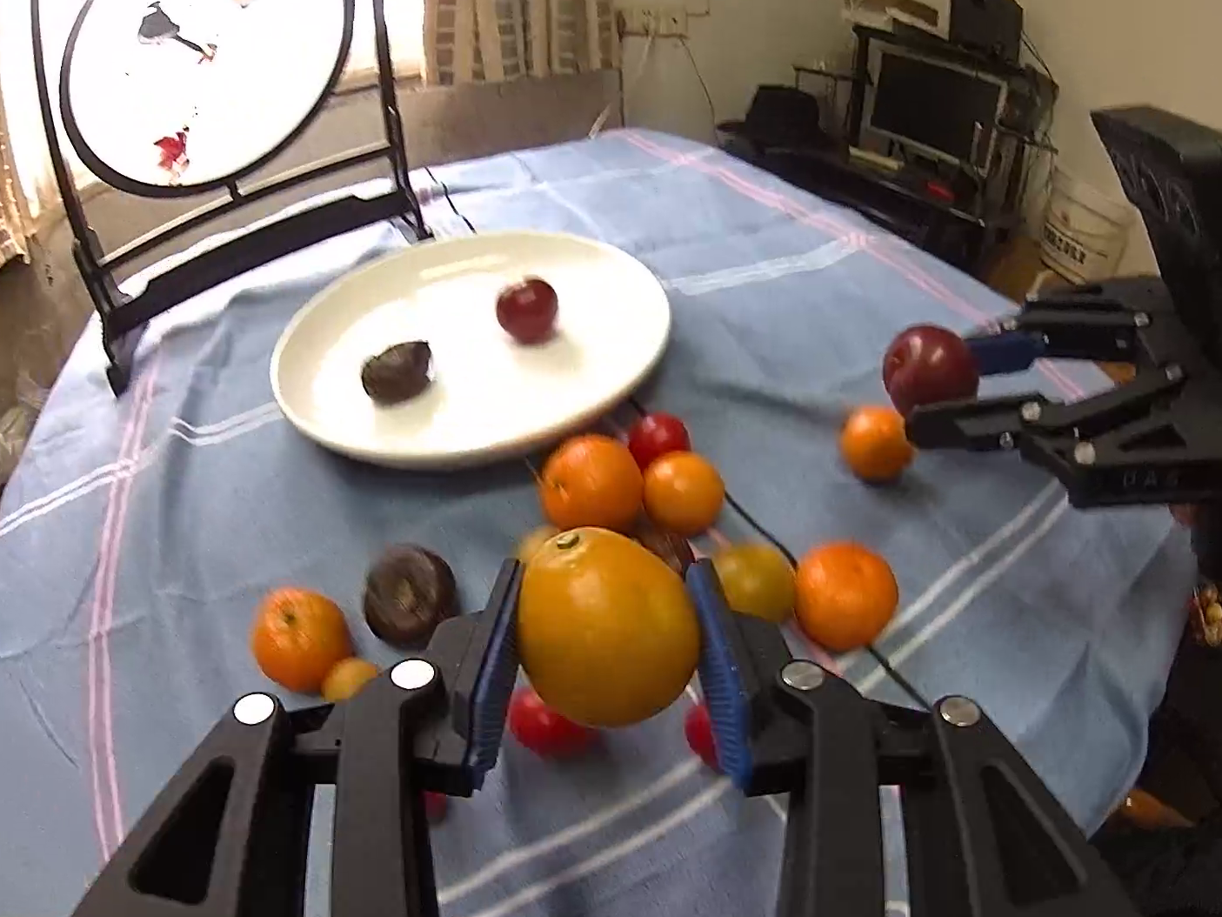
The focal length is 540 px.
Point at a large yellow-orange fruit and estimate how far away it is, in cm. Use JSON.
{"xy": [607, 625], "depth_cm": 9.1}
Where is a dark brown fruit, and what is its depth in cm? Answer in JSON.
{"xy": [397, 371], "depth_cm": 28.4}
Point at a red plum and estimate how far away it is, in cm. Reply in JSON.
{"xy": [527, 308], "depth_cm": 31.7}
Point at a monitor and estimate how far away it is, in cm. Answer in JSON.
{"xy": [936, 97], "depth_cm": 102.2}
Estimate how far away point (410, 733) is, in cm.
6.7
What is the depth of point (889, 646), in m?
0.185
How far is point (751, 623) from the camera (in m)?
0.094
